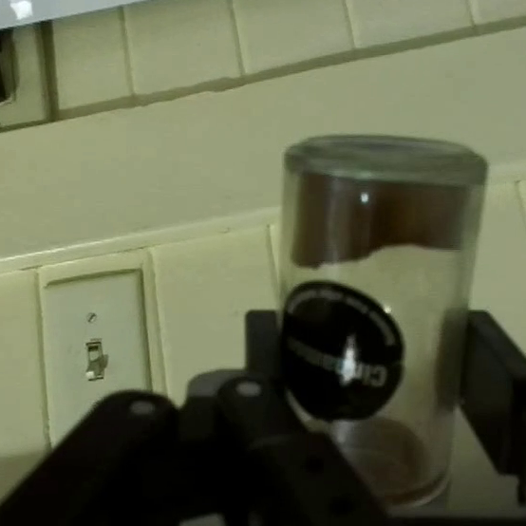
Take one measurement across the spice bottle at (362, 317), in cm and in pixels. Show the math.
Real size ~ 3.8 cm
Opposite edges: (281, 307), (463, 330)
Size in the image = sqrt((463 - 281)**2 + (330 - 307)**2) = 183 px
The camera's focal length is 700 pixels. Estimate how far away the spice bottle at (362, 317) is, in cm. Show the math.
Distance from the camera = focal length * real size / size in the image = 700 * 3.8 / 183 = 14.5 cm
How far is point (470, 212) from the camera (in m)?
0.137
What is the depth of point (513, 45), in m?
0.458
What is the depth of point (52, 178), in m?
0.486
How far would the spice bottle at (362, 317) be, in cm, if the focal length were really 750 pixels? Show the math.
Distance from the camera = focal length * real size / size in the image = 750 * 3.8 / 183 = 15.6 cm
